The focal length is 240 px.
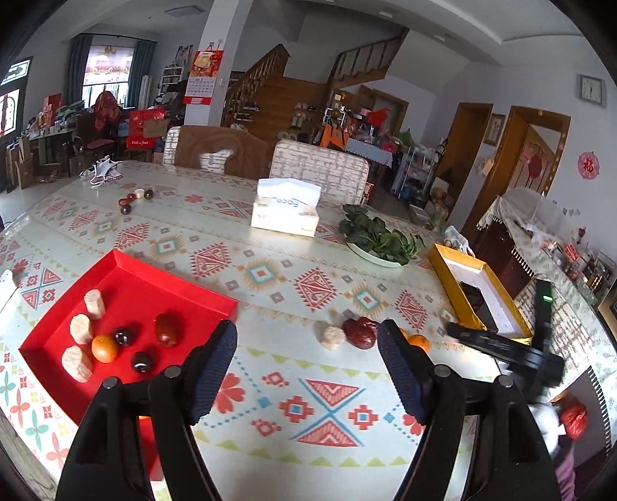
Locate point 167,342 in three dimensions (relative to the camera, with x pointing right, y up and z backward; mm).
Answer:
(-156, -92, -219)

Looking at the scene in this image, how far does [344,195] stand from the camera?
99.5 cm

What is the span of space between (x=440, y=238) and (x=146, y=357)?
0.871 m

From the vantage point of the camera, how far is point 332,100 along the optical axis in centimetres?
246.5

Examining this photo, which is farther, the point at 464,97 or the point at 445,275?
the point at 464,97

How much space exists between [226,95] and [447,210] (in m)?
3.519

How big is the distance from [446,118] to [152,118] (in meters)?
4.541

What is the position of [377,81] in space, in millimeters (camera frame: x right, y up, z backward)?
(1378, 3552, -3575)

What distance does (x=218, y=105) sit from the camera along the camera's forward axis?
7.106ft

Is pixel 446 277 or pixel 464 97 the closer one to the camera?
pixel 446 277

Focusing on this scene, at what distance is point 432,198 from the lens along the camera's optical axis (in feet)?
10.869

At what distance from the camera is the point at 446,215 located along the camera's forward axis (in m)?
2.964

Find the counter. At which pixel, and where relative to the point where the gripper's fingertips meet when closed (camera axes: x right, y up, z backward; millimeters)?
(270, 385), offset (-42, -106, -106)

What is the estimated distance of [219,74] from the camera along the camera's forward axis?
1.828m

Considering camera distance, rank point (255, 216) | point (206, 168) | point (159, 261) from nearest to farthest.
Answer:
point (159, 261)
point (255, 216)
point (206, 168)

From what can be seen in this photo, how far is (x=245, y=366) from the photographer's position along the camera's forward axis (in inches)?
9.80

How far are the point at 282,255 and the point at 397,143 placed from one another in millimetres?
2797

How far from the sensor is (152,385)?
61 millimetres
